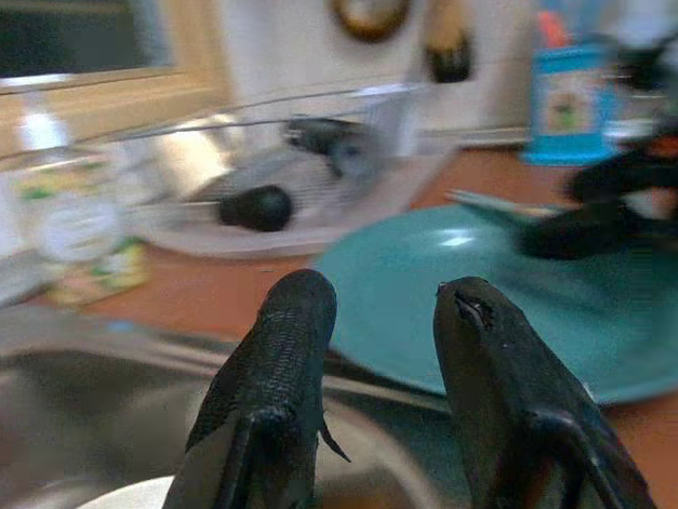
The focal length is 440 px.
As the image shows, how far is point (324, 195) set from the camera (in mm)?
478

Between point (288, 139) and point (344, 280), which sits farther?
point (288, 139)

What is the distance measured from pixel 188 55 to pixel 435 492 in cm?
68.7

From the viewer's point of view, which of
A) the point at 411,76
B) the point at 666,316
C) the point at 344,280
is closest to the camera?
the point at 666,316

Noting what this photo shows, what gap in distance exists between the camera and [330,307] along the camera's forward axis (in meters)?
0.095

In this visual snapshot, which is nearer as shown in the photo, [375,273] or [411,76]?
[375,273]

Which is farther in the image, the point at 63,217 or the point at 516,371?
the point at 63,217

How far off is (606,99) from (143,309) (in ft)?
1.900

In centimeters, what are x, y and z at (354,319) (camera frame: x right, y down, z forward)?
(0.9, 3.9, 25.9)

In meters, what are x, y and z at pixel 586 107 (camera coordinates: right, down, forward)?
(0.317, -0.188, 0.551)

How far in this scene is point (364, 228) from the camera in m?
0.350

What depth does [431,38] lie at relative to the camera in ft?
2.167

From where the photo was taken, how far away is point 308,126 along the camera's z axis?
60.2 cm

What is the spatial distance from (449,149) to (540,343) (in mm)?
660

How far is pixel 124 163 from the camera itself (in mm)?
514

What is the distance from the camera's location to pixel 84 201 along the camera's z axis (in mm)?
349

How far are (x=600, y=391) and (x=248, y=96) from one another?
705 mm

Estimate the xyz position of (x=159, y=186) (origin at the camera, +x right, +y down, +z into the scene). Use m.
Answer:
(-0.213, -0.081, 0.517)

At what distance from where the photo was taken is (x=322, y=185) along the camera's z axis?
51.8cm

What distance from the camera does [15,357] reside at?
1.013 ft

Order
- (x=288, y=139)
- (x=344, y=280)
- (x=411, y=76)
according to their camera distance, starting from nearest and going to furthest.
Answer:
(x=344, y=280) → (x=288, y=139) → (x=411, y=76)

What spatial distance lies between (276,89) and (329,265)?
2.004 ft

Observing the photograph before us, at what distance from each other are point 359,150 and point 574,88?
288 mm
